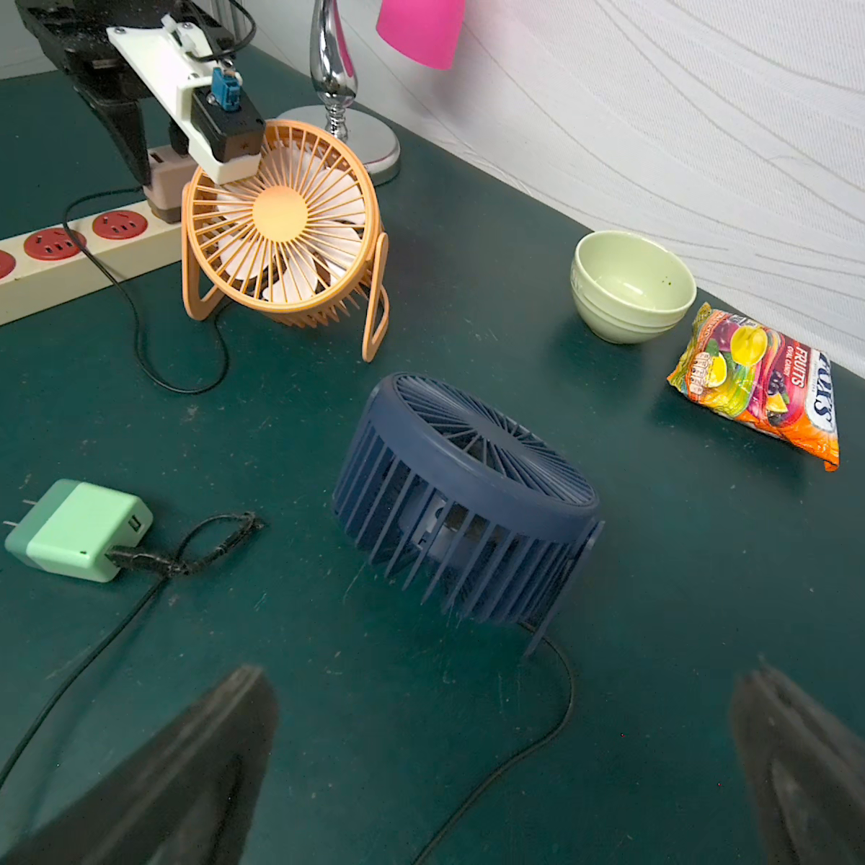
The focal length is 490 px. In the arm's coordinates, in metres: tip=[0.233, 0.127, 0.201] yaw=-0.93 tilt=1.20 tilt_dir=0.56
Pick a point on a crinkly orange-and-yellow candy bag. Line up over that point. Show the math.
Crinkly orange-and-yellow candy bag: at (750, 373)
Going straight down, the gripper lands at: (421, 816)
Gap right in the image ≈ 0.255 m
Gap up in the image ≈ 0.295 m
Image right, in the arm's axes = (cos(yaw), sin(yaw)) = (cos(-0.93), sin(-0.93)) = (0.598, -0.802)
Image up, in the arm's axes = (-sin(yaw), cos(yaw)) = (0.802, 0.598)
Move = gap right * image right + gap up * image up = 0.255 * (0.598, -0.802) + 0.295 * (0.802, 0.598) = (0.389, -0.028) m
Goal = tip + move = (0.233, 0.127) + (0.389, -0.028) = (0.622, 0.099) m
Length of the move = sqrt(0.389^2 + (-0.028)^2) = 0.390 m
Lined up before the move (within 0.02 m)? 0.390 >= 0.02, so no
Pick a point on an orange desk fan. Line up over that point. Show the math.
Orange desk fan: at (285, 238)
Going straight down, the gripper lands at: (421, 816)
Gap right in the image ≈ -0.140 m
Gap up in the image ≈ 0.303 m
Image right, in the arm's axes = (cos(yaw), sin(yaw)) = (cos(-0.93), sin(-0.93)) = (0.598, -0.802)
Image up, in the arm's axes = (-sin(yaw), cos(yaw)) = (0.802, 0.598)
Move = gap right * image right + gap up * image up = -0.140 * (0.598, -0.802) + 0.303 * (0.802, 0.598) = (0.159, 0.293) m
Goal = tip + move = (0.233, 0.127) + (0.159, 0.293) = (0.392, 0.420) m
Length of the move = sqrt(0.159^2 + 0.293^2) = 0.333 m
Lined up before the move (within 0.02 m)? 0.333 >= 0.02, so no
